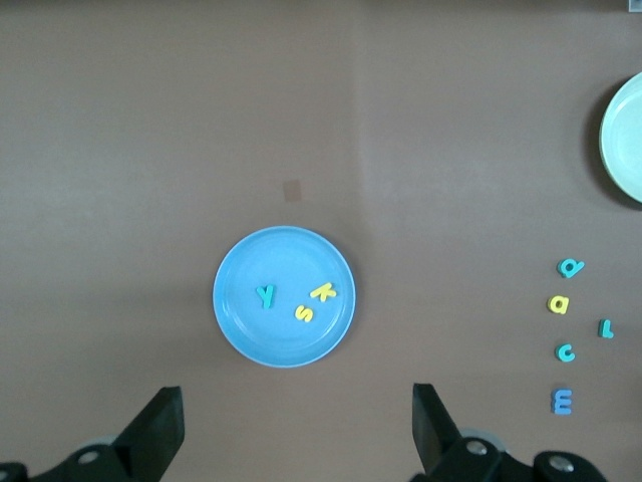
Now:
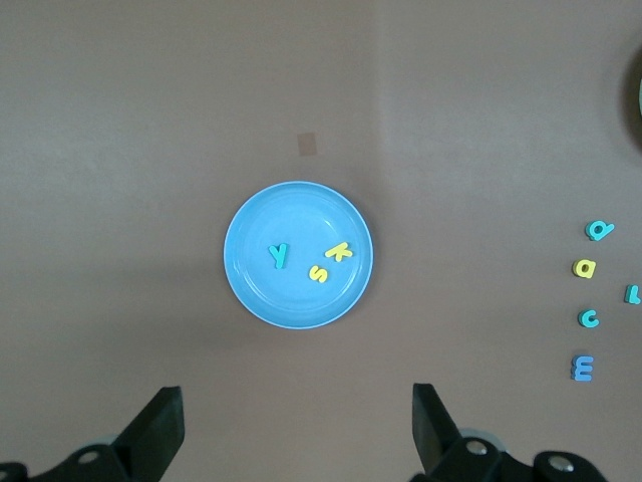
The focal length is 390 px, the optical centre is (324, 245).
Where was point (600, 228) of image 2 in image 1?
[571, 266]
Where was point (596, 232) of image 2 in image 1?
[567, 269]
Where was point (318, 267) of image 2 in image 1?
[304, 307]
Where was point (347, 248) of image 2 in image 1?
[331, 288]
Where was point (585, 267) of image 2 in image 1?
[559, 303]
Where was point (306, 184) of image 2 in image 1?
[291, 229]
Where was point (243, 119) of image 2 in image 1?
[231, 169]
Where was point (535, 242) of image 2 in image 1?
[510, 280]
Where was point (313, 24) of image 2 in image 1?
[296, 81]
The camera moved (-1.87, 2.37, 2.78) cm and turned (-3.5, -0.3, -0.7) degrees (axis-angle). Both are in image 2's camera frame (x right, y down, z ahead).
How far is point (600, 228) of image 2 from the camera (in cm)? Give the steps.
In image 1: (571, 266)
Lens distortion: small
Without the rotation = (571, 266) rotated by (3.5, 0.3, 0.7) degrees = (573, 245)
Shift in x = 573 - 600 = -27 px
Pixels from centre = 573 - 324 = 249 px
Depth = (focal length * move right - pixels from centre * move ahead) / shift = (390 * (-1.87) - 249 * 2.78) / (-27) = (-729.3 - 692.22) / (-27) = -1421.52 / (-27) = 52.6 cm
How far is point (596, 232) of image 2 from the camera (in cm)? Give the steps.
In image 1: (567, 269)
Lens distortion: small
Without the rotation = (567, 269) rotated by (3.5, 0.3, 0.7) degrees = (569, 248)
Shift in x = 569 - 596 = -27 px
Pixels from centre = 569 - 324 = 245 px
Depth = (focal length * move right - pixels from centre * move ahead) / shift = (390 * (-1.87) - 245 * 2.78) / (-27) = (-729.3 - 681.1) / (-27) = -1410.4 / (-27) = 52.2 cm
